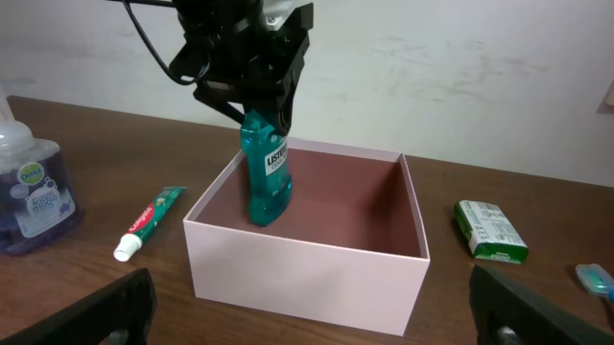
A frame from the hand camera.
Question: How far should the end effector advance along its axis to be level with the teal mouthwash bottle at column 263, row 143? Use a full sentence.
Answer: The approach-axis offset between the TCP and the teal mouthwash bottle at column 263, row 143 is 22.2 centimeters.

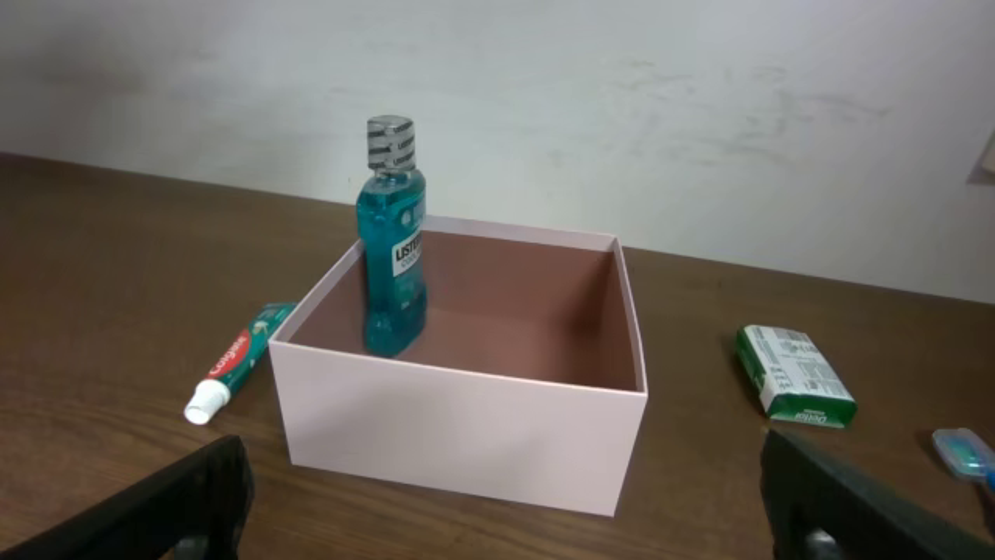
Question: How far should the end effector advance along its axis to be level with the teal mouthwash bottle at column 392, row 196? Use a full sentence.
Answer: The approach-axis offset between the TCP and the teal mouthwash bottle at column 392, row 196 is 25.3 centimeters.

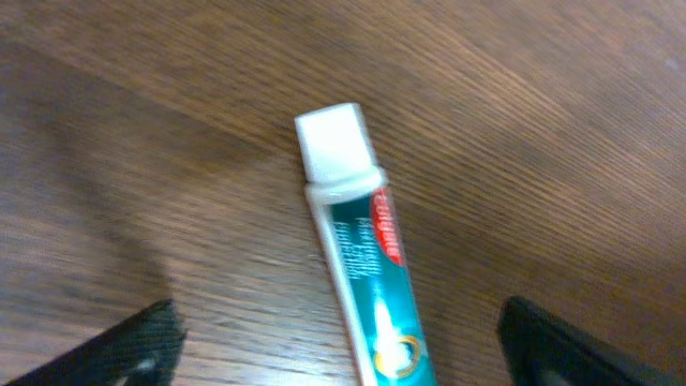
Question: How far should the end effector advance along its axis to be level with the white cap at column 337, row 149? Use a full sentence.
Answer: The approach-axis offset between the TCP and the white cap at column 337, row 149 is 1.7 centimeters.

